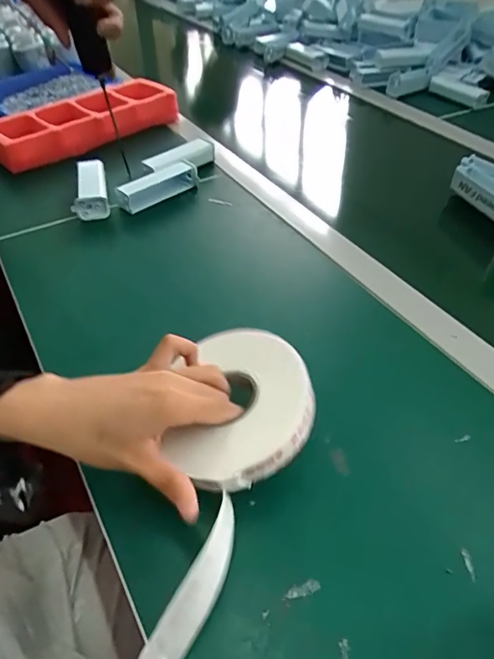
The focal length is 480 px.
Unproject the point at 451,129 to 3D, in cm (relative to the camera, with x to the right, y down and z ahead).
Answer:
(31.6, -30.9, 73.7)

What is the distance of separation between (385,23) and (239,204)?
635mm

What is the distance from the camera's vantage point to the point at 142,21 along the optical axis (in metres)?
1.453

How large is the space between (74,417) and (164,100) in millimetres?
603

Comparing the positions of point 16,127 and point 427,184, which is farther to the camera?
point 427,184

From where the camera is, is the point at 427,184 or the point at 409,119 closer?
the point at 409,119

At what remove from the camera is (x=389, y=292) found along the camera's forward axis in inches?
19.10

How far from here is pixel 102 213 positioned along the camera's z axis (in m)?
0.565

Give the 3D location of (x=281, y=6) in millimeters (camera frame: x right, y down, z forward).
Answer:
(82, -763, 1126)

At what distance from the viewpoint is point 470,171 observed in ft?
1.903

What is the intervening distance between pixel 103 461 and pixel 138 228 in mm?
356

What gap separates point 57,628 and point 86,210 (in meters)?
0.424

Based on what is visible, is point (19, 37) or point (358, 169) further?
point (358, 169)

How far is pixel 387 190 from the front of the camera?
1.118 metres

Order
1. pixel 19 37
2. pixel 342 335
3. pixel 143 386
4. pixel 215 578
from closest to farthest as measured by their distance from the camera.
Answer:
pixel 215 578, pixel 143 386, pixel 342 335, pixel 19 37

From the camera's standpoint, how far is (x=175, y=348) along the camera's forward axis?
33.5 cm

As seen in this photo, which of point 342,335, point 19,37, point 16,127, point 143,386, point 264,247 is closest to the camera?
point 143,386

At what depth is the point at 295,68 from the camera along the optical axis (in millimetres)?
976

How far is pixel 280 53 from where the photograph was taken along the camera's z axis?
1.004 meters

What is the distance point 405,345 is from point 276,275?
0.559 feet

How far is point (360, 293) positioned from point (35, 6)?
0.443 meters

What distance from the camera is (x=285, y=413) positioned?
303 millimetres

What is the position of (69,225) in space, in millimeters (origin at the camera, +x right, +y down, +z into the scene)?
(-212, -124, 572)
